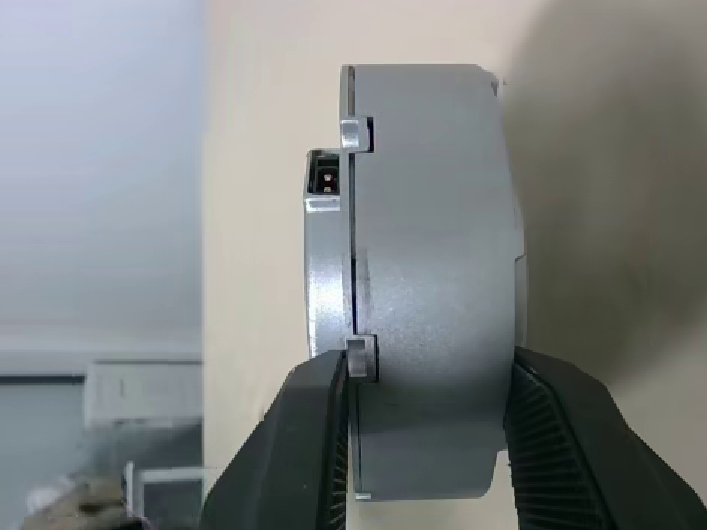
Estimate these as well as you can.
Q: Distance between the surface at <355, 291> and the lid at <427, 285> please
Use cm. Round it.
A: Approx. 1 cm
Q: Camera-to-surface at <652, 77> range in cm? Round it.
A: Approx. 14 cm
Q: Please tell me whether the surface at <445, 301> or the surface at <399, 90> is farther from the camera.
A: The surface at <399, 90>
